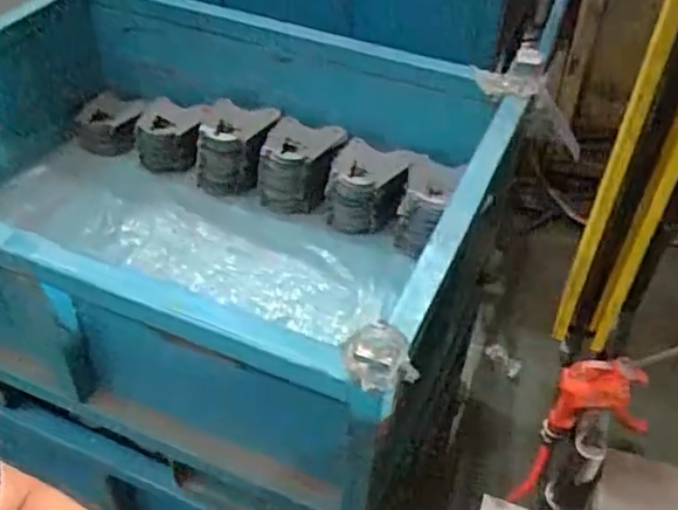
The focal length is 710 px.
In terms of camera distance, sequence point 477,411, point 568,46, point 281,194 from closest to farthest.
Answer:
point 281,194
point 477,411
point 568,46

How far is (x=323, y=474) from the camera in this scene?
0.939 meters

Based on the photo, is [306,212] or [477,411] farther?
[477,411]

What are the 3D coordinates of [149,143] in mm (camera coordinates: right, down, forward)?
(-360, -211, 1344)

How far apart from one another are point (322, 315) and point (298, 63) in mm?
445

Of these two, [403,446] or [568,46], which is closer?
[403,446]

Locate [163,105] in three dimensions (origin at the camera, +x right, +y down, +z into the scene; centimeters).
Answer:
(-32.9, -27.9, 132.8)

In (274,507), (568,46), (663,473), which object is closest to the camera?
(663,473)

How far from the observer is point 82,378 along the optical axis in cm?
98.1

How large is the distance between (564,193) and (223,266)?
126.4 centimetres

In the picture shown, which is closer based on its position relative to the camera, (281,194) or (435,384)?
(281,194)

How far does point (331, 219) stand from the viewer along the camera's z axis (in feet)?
4.207

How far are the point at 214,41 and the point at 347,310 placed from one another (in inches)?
21.55

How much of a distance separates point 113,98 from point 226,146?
26.7 centimetres

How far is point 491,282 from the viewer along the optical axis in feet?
5.936

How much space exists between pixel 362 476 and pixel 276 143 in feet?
2.033

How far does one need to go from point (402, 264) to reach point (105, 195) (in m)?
0.559

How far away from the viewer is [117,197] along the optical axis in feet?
4.283

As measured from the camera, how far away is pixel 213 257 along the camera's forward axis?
1.225 meters

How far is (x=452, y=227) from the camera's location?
35.32 inches

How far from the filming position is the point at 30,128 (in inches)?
50.68

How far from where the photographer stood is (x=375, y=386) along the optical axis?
703 millimetres

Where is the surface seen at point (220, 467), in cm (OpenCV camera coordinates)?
(-16.4, 29.4, 98.2)
